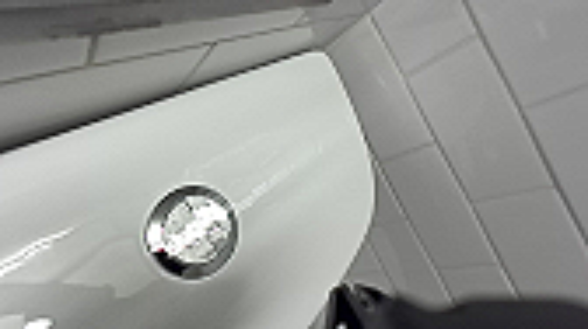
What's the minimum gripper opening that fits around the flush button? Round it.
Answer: 2 in.
